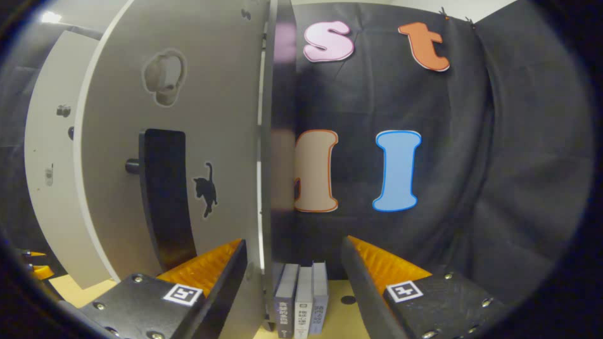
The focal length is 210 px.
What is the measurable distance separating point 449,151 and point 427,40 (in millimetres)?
225

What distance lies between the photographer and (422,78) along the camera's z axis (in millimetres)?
248

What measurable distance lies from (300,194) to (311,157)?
6.7cm

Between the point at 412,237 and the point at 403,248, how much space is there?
0.029m

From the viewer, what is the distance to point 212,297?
6.8cm

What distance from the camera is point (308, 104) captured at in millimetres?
285

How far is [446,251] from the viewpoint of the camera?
0.989ft

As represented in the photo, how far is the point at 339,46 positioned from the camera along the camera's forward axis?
26.5 centimetres

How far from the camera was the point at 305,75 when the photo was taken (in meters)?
0.280

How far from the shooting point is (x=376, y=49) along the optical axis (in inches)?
10.04

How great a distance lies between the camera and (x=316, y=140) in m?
0.290

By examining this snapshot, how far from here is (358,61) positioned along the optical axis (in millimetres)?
264

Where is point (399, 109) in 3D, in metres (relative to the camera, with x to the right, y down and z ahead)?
(0.148, -0.097, 0.263)

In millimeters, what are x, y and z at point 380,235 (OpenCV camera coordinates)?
(132, 125, 302)

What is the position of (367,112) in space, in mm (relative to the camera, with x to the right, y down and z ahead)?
(97, -93, 273)

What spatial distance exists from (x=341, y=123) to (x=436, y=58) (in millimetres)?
225

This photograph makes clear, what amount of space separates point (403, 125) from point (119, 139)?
0.318 m

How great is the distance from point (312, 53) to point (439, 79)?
216 millimetres
